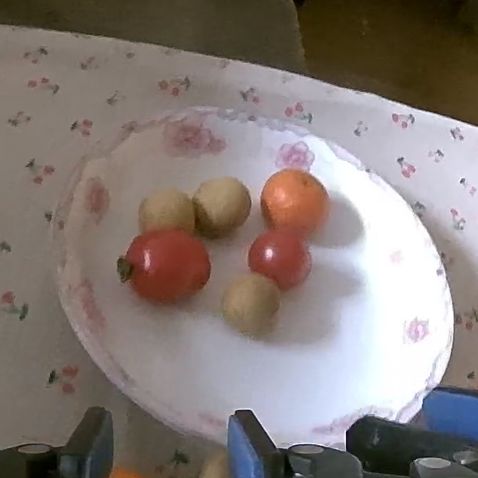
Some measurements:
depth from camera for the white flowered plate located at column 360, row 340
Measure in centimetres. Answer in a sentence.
From the look of it, the white flowered plate located at column 360, row 340 is 26.4 centimeters from the camera.
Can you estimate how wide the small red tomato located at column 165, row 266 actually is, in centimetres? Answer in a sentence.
The width of the small red tomato located at column 165, row 266 is 3.5 centimeters.
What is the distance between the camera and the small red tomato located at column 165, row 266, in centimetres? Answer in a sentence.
The distance between the lens and the small red tomato located at column 165, row 266 is 23.7 centimeters.
